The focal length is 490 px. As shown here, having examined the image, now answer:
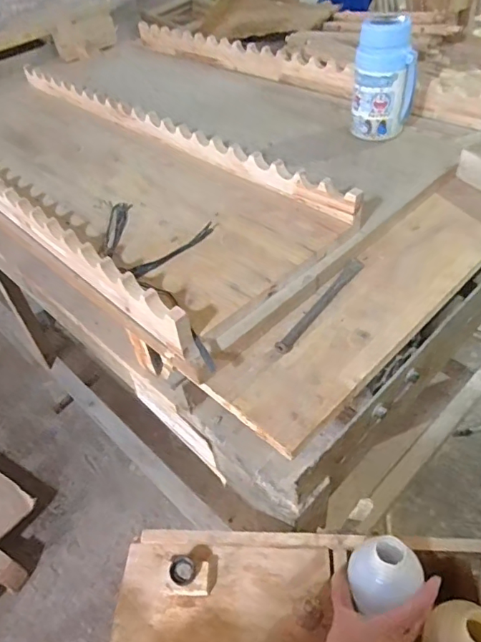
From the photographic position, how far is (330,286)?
702 millimetres

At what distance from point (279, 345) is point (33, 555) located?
1.13m

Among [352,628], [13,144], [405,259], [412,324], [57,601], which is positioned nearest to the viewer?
[352,628]

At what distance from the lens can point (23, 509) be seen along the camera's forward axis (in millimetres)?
1398

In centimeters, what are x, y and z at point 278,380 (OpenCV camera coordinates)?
(4.7, 7.4, 60.2)

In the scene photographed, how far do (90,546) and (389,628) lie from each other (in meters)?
1.13

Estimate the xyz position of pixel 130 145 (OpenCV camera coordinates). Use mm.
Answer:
(-218, -347, 970)

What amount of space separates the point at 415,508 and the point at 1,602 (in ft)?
3.75

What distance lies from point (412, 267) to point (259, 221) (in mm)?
240

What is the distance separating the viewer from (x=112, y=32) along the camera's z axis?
204.6 cm

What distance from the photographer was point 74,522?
1.45m

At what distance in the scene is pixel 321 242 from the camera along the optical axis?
712mm

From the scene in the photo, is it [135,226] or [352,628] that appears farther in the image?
[135,226]

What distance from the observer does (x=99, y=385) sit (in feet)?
6.05

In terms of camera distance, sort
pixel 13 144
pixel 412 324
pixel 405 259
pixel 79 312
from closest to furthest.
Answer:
pixel 412 324
pixel 405 259
pixel 79 312
pixel 13 144

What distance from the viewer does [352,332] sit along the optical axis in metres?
0.65

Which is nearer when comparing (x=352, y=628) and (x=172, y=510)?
(x=352, y=628)

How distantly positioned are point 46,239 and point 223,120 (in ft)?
1.72

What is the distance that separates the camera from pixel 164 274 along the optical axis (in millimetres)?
689

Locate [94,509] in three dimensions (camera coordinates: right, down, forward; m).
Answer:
(-0.439, 0.569, 1.475)

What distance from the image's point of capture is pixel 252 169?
2.714ft

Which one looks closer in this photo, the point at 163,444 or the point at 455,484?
the point at 455,484

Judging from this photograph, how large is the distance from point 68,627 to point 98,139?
1209mm
